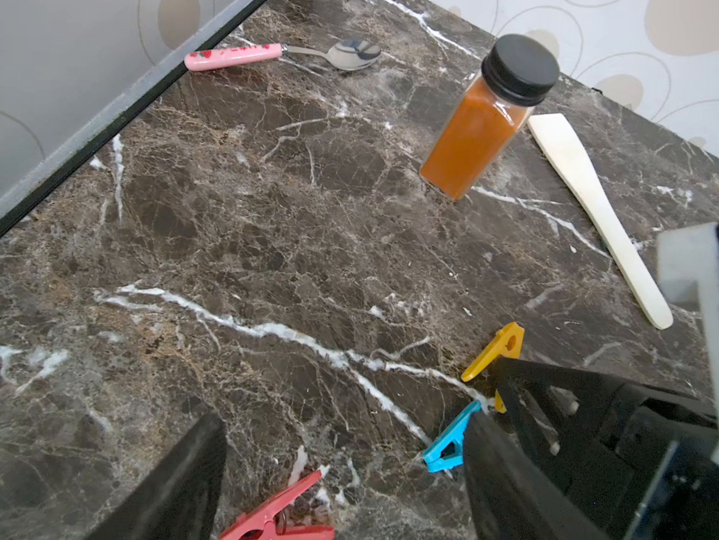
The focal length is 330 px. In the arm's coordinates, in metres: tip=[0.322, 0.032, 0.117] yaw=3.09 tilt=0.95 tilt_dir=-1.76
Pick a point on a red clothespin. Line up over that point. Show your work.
Red clothespin: at (279, 517)
Where the gripper would land: (306, 428)
Gap right in the image ≈ -0.012 m
Gap up in the image ≈ -0.040 m
Image right, in the arm's axes = (cos(yaw), sin(yaw)) = (cos(3.09), sin(3.09)) = (-0.999, 0.052)
Image up, in the arm's axes = (-sin(yaw), cos(yaw)) = (-0.052, -0.999)
Move = gap right · image right + gap up · image up = -0.012 · (-0.999, 0.052) + (-0.040) · (-0.052, -0.999) = (0.014, 0.039) m
Target = tip + move = (0.322, 0.032) + (0.014, 0.039) = (0.336, 0.071) m
Length of the move = √(0.014² + 0.039²) = 0.041 m
Lined up before the move (within 0.02 m)? 0.041 ≥ 0.02, so no
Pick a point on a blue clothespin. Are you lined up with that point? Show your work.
Blue clothespin: at (453, 444)
Where the gripper would land: (306, 428)
Gap right in the image ≈ 0.090 m
Gap up in the image ≈ -0.008 m
Image right, in the arm's axes = (cos(yaw), sin(yaw)) = (cos(3.09), sin(3.09)) = (-0.999, 0.052)
Image up, in the arm's axes = (-sin(yaw), cos(yaw)) = (-0.052, -0.999)
Move = gap right · image right + gap up · image up = 0.090 · (-0.999, 0.052) + (-0.008) · (-0.052, -0.999) = (-0.089, 0.013) m
Target = tip + move = (0.322, 0.032) + (-0.089, 0.013) = (0.233, 0.045) m
Length of the move = √((-0.089)² + 0.013²) = 0.090 m
Lined up (within 0.02 m)? 0.090 ≥ 0.02, so no
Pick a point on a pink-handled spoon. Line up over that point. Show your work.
Pink-handled spoon: at (279, 52)
Where the gripper would land: (306, 428)
Gap right in the image ≈ -0.039 m
Gap up in the image ≈ 0.276 m
Image right, in the arm's axes = (cos(yaw), sin(yaw)) = (cos(3.09), sin(3.09)) = (-0.999, 0.052)
Image up, in the arm's axes = (-sin(yaw), cos(yaw)) = (-0.052, -0.999)
Move = gap right · image right + gap up · image up = -0.039 · (-0.999, 0.052) + 0.276 · (-0.052, -0.999) = (0.025, -0.278) m
Target = tip + move = (0.322, 0.032) + (0.025, -0.278) = (0.347, -0.246) m
Length of the move = √(0.025² + (-0.278)²) = 0.279 m
Lined up before the move (within 0.02 m)? 0.279 ≥ 0.02, so no
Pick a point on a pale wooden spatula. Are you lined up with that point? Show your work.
Pale wooden spatula: at (596, 209)
Where the gripper would land: (306, 428)
Gap right in the image ≈ 0.256 m
Gap up in the image ≈ 0.164 m
Image right, in the arm's axes = (cos(yaw), sin(yaw)) = (cos(3.09), sin(3.09)) = (-0.999, 0.052)
Image up, in the arm's axes = (-sin(yaw), cos(yaw)) = (-0.052, -0.999)
Move = gap right · image right + gap up · image up = 0.256 · (-0.999, 0.052) + 0.164 · (-0.052, -0.999) = (-0.264, -0.151) m
Target = tip + move = (0.322, 0.032) + (-0.264, -0.151) = (0.058, -0.119) m
Length of the move = √((-0.264)² + (-0.151)²) = 0.304 m
Lined up (within 0.02 m)? 0.304 ≥ 0.02, so no
